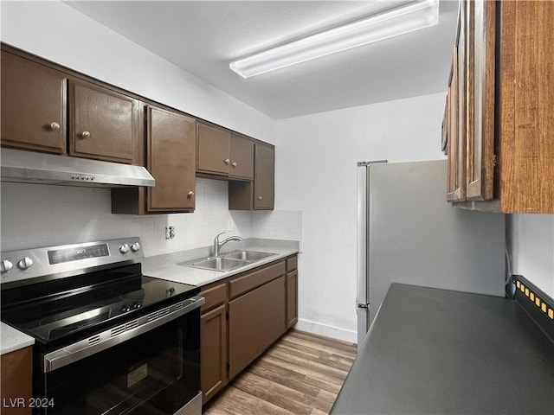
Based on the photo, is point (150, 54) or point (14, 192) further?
point (150, 54)

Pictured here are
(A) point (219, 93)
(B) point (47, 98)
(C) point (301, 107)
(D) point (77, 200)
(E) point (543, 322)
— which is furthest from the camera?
(C) point (301, 107)

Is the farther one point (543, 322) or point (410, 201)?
point (410, 201)

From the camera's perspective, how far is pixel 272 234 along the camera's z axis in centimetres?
334

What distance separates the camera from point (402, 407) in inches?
26.4

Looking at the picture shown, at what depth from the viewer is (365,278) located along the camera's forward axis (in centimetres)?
191

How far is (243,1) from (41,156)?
1.19m

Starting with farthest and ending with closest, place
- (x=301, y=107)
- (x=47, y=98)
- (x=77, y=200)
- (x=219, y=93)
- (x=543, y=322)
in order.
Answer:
(x=301, y=107) → (x=219, y=93) → (x=77, y=200) → (x=47, y=98) → (x=543, y=322)

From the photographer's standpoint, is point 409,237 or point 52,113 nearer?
point 52,113

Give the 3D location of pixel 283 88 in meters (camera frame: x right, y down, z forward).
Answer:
(0.06, -1.04, 2.43)

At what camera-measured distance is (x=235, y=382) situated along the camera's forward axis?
2.21 meters

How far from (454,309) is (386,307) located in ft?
1.03

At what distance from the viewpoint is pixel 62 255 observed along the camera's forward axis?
1565mm

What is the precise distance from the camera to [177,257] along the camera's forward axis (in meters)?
2.37

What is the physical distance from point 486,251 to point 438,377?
1.09 meters

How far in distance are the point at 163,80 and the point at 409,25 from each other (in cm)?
157

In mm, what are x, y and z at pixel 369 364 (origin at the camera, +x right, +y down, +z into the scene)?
(284, 485, 861)

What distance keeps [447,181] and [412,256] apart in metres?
0.51

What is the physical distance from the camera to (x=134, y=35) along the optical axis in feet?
5.49

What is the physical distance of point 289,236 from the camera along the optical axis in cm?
324

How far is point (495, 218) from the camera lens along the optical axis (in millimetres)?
1563

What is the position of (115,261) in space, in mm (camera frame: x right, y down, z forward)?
(-1051, 352, 1817)

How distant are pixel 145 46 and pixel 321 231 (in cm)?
226
